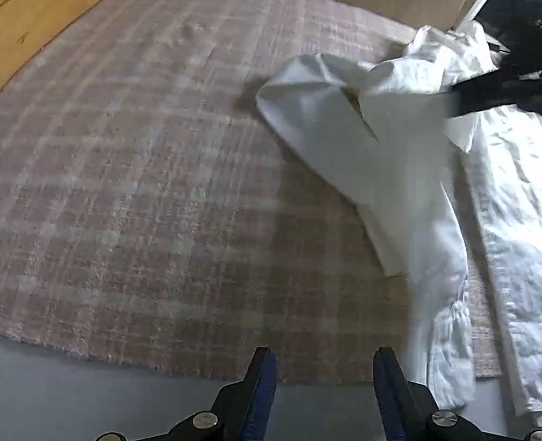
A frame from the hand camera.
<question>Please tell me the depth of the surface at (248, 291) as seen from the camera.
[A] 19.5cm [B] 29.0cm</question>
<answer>[A] 19.5cm</answer>
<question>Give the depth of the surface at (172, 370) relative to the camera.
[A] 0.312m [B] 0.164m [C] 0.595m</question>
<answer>[B] 0.164m</answer>
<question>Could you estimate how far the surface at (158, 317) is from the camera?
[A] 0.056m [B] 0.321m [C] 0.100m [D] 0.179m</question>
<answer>[D] 0.179m</answer>
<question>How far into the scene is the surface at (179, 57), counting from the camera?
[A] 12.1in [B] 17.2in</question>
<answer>[A] 12.1in</answer>
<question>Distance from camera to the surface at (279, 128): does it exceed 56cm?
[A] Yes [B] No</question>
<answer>[B] No</answer>
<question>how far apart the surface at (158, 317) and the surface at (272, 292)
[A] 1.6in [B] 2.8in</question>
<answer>[B] 2.8in</answer>
